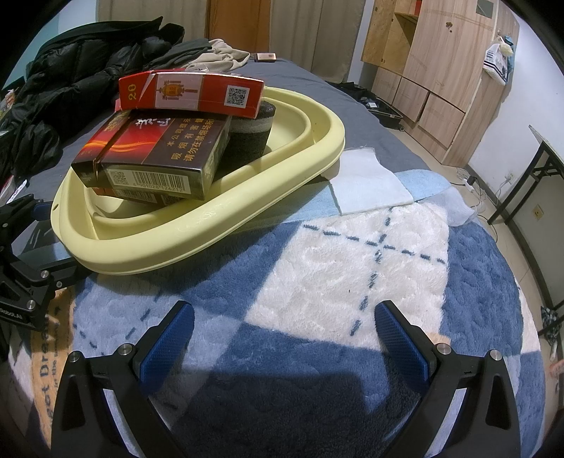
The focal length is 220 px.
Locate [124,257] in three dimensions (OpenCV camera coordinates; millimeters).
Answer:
(-73, 8, 83)

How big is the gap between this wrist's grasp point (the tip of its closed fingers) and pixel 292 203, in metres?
0.071

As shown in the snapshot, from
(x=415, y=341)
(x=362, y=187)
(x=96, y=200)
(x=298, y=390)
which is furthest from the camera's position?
(x=362, y=187)

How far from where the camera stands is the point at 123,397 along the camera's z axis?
0.136 ft

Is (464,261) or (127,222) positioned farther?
(464,261)

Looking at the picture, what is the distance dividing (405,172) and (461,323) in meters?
0.159

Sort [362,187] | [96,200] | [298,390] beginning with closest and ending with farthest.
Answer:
[298,390] → [96,200] → [362,187]

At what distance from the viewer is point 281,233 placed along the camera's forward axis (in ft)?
0.475

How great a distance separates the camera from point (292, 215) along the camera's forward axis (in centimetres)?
15.4

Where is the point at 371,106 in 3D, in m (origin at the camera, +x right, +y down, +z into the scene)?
(0.699, -1.045, 1.394)

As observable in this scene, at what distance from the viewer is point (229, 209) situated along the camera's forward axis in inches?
4.03

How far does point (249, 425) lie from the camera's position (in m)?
0.080

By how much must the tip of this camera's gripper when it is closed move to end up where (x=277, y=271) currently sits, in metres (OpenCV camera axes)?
(-0.003, -0.018, 0.000)

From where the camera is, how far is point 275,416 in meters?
0.084

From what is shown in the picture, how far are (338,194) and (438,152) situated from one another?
172.3 cm

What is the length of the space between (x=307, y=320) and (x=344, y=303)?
0.023m

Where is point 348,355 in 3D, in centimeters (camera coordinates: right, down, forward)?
(3.6, 6.2, 10.3)

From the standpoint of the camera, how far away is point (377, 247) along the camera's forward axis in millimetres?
140

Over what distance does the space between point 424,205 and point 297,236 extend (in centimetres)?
12.4

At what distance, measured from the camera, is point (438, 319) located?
10.9 cm

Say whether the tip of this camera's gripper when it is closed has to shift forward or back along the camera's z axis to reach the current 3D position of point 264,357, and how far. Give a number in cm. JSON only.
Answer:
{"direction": "back", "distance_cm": 2.7}

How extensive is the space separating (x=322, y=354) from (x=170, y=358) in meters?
0.075

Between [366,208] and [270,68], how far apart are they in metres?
0.515

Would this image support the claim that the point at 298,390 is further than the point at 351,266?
No

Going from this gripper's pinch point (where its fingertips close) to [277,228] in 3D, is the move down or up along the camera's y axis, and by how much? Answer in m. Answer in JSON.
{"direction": "up", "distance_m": 0.044}

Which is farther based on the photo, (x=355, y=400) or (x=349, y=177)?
(x=349, y=177)

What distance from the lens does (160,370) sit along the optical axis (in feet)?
0.226
